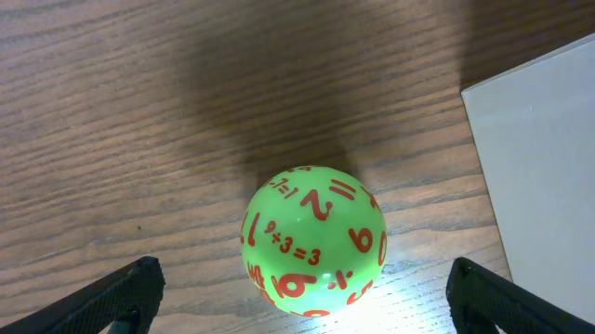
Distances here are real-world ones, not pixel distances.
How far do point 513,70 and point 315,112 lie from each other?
94 mm

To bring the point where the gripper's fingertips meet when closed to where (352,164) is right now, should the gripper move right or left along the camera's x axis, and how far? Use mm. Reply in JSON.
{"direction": "right", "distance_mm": 31}

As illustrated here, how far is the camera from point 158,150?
17.5 centimetres

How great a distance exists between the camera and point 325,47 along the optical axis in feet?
0.55

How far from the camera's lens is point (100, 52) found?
174 millimetres

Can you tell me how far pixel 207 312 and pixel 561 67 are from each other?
204 mm

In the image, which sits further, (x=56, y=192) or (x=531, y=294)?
(x=56, y=192)

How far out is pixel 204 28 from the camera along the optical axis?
17.1 cm

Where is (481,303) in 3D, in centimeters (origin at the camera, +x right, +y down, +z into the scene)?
(4.7, 3.6, 7.8)

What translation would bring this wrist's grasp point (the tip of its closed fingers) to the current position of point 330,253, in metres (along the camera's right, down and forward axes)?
(0.012, -0.003, 0.012)

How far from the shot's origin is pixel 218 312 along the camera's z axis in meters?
0.18

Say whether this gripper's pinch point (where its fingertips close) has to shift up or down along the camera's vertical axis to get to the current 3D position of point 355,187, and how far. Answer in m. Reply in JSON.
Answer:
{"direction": "up", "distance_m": 0.026}

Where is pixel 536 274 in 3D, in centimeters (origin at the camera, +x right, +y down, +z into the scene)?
(11.8, 5.3, 14.9)

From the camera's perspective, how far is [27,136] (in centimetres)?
17.8

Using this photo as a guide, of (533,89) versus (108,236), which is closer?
(533,89)

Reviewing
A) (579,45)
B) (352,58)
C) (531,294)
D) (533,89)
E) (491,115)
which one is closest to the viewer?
(531,294)

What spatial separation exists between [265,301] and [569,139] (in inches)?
6.44

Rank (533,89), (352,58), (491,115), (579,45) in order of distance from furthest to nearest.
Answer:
(352,58)
(491,115)
(533,89)
(579,45)

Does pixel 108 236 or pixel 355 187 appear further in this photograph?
pixel 108 236

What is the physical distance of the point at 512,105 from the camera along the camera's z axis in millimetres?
132

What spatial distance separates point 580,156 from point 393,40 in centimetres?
10.2

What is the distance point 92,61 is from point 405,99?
0.18m

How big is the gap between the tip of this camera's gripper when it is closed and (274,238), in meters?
0.02

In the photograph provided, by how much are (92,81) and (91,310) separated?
6.15 inches

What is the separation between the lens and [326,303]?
0.11m

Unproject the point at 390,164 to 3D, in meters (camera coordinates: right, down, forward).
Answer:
(0.051, -0.002, 0.170)

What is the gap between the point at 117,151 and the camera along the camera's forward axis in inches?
6.95
